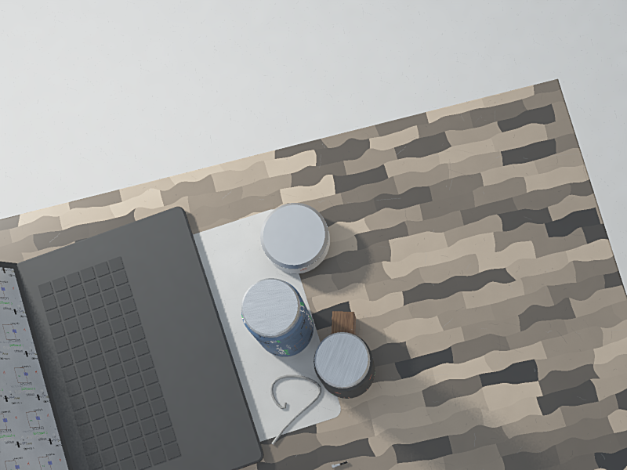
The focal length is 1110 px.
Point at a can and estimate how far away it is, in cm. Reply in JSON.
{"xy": [295, 238], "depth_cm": 136.9}
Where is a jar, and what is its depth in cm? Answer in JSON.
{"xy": [344, 365], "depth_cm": 125.7}
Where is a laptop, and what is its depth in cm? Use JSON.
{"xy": [119, 358], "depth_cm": 137.5}
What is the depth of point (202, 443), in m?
1.34
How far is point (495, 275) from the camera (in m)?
1.37
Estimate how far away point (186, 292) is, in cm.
138.8
